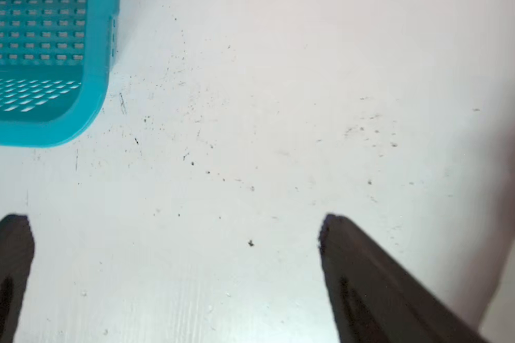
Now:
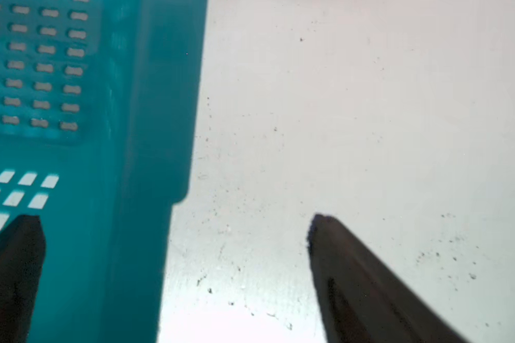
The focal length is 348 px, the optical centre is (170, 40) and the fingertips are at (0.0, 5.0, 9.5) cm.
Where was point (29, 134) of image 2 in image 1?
[71, 64]
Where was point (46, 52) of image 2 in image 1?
[81, 13]
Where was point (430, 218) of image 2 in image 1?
[352, 101]
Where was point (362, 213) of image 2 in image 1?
[297, 101]
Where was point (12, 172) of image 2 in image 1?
[59, 81]
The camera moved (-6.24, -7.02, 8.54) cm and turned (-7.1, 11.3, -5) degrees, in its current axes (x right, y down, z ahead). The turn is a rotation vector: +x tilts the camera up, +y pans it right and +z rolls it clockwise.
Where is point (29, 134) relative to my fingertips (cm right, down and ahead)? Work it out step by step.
Same point in image 1: (71, 64)
Lens distortion: small
With the camera's turn undone = (71, 64) rotated by (7.1, -11.3, 5) degrees = (-9, 8)
Parallax in y = 8 - 134 = -126 px
Pixels from centre = 8 - 40 = -32 px
Depth = (focal length · move down - pixels from centre · move ahead) / parallax = (348 · (-7.02) - (-32) · 8.54) / (-126) = (-2442.96 - (-273.28)) / (-126) = -2169.68 / (-126) = 17.2 cm
Right of the camera ≈ -7.0 cm
Down from the camera ≈ 4.4 cm
From the fingertips = (right, down, depth) - fingertips = (-7.0, 4.4, 17.2) - (0.0, 5.0, 9.5) = (-7.0, -0.6, 7.7) cm
Between the fingers? no
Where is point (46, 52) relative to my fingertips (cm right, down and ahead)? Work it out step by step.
Same point in image 1: (81, 13)
Lens distortion: small
With the camera's turn undone = (81, 13) rotated by (7.1, -11.3, 5) degrees = (5, -46)
Parallax in y = -46 - 52 = -98 px
Pixels from centre = -46 - 40 = -86 px
Depth = (focal length · move down - pixels from centre · move ahead) / parallax = (348 · (-7.02) - (-86) · 8.54) / (-98) = (-2442.96 - (-734.44)) / (-98) = -1708.52 / (-98) = 17.4 cm
Right of the camera = (x - centre x) · depth / focal length = (46 - 170) · 17.4 / 348 = -6.2 cm
Down from the camera = (y - centre y) · depth / focal length = (52 - 40) · 17.4 / 348 = 0.6 cm
From the fingertips = (right, down, depth) - fingertips = (-6.2, 0.6, 17.4) - (0.0, 5.0, 9.5) = (-6.2, -4.4, 7.9) cm
Between the fingers? no
